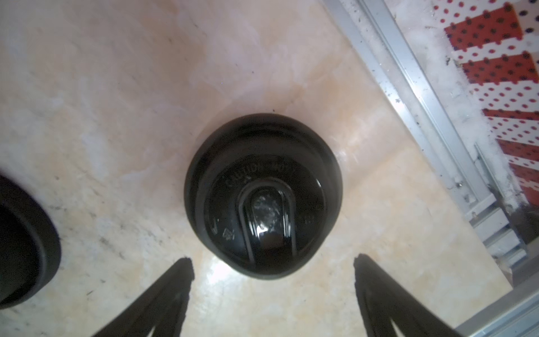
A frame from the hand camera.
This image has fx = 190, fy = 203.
- Measured only along the gripper's pointing direction, how far away from the fingertips is the black lid at (264,181)? I need it in centimetres. Round it. Reply in plain English.
- In the gripper's forward direction, the gap from the tips to the black lid at (264,181) measures 2cm.
- To get the tool pointing straight at the black lid at (264,181), which way do I go and by how much? I need it in centimetres. Round it. Reply in plain English.
- The sideways and vertical offset from the gripper's axis to the black lid at (264,181) is 0cm left and 4cm up.
